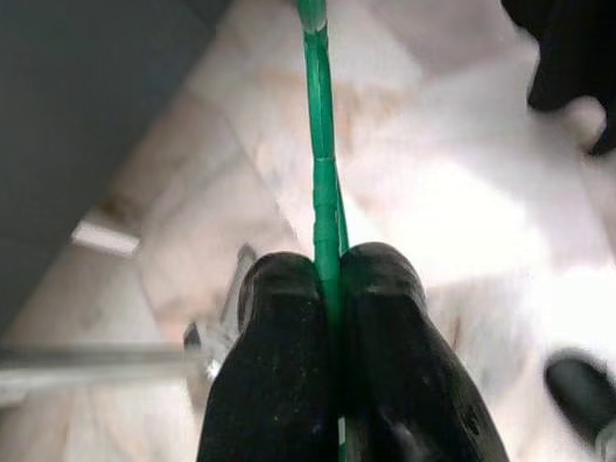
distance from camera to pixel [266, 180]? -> 0.816 meters
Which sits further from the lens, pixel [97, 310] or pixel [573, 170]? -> Pixel [97, 310]
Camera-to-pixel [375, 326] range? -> 0.068 meters
